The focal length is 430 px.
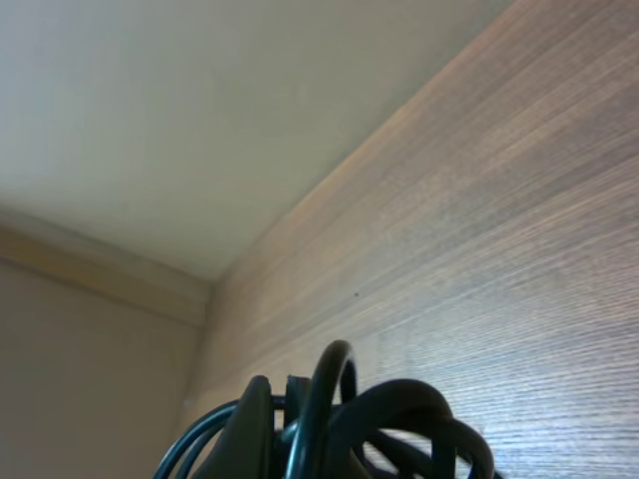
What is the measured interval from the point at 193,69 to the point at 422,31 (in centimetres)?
26.9

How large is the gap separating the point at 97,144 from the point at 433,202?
52.1 cm

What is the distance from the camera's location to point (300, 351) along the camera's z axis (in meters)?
0.517

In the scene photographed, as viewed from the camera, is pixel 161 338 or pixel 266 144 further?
pixel 161 338

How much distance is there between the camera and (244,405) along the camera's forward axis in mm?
76

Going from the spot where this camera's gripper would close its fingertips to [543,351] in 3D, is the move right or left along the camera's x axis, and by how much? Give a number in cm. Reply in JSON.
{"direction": "right", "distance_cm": 13.9}

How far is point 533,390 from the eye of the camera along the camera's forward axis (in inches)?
10.26

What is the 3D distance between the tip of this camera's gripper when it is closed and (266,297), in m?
0.593

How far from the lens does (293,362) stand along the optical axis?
520 millimetres

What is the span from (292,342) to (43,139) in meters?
0.502

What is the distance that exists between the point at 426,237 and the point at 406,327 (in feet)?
0.273

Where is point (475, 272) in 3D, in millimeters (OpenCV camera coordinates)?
(116, 24, 332)

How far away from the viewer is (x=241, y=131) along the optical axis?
1.969 feet

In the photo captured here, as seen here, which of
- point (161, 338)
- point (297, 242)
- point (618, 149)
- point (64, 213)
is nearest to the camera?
point (618, 149)

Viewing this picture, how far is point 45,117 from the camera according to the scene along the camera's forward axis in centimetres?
60.4

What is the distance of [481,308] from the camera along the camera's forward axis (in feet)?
1.032

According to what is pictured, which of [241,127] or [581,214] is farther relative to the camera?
[241,127]

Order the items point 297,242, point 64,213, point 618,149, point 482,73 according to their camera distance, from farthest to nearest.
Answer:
point 64,213, point 297,242, point 482,73, point 618,149

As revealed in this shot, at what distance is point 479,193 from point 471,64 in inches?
6.17

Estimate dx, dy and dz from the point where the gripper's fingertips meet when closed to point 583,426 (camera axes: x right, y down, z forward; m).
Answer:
(0.143, 0.061, 0.137)

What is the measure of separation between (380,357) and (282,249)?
33.7 cm

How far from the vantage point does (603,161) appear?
278 mm

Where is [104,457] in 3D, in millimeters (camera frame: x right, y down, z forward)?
(-393, 398, 755)

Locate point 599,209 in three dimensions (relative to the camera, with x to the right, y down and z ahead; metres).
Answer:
(0.166, -0.018, 0.269)

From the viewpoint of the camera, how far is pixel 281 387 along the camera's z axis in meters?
0.524

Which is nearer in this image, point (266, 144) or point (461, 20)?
point (461, 20)

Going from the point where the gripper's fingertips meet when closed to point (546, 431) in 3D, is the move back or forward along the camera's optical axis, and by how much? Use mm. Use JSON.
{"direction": "forward", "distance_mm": 151}
